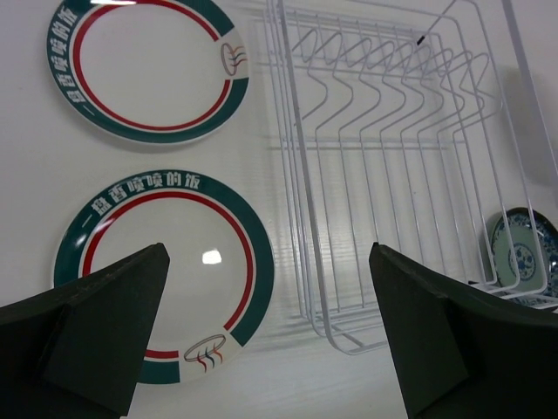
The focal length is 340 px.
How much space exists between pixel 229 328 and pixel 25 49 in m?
0.341

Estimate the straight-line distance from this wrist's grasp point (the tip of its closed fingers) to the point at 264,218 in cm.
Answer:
23.1

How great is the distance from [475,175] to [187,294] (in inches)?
16.93

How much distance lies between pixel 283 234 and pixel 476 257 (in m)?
0.280

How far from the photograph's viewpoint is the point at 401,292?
114 mm

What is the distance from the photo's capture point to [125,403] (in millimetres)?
111

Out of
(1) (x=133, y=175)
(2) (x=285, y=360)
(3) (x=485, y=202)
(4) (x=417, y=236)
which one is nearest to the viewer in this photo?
(1) (x=133, y=175)

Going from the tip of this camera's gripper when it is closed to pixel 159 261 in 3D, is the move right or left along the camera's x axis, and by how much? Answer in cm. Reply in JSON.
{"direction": "left", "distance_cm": 4.5}

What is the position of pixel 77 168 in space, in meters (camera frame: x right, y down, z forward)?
(-0.199, -0.040, 0.328)

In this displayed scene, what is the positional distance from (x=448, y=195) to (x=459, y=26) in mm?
290

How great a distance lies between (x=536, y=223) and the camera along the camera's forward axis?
0.506 m

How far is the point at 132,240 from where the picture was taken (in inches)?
12.96

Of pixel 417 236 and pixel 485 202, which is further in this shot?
pixel 485 202

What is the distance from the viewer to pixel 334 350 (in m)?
0.375

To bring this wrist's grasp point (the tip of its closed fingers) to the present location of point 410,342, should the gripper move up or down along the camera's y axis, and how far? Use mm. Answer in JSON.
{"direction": "down", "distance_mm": 23}

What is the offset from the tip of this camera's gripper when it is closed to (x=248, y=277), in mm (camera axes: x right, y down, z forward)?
(-29, 51, 205)

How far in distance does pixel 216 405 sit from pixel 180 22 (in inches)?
16.20

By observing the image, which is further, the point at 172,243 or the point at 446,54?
the point at 446,54

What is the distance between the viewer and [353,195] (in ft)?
1.391

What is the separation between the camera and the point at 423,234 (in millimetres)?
446

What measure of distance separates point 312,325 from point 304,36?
359mm

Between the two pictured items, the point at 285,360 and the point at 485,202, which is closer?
the point at 285,360

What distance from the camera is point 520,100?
1.855 ft

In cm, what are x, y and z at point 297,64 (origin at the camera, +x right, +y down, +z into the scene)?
(2.0, -18.7, 43.7)

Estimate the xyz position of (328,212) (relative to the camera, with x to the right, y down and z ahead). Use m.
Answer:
(0.055, 0.003, 0.408)

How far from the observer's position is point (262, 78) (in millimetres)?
416

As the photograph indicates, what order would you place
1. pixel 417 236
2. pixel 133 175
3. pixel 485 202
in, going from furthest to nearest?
pixel 485 202
pixel 417 236
pixel 133 175
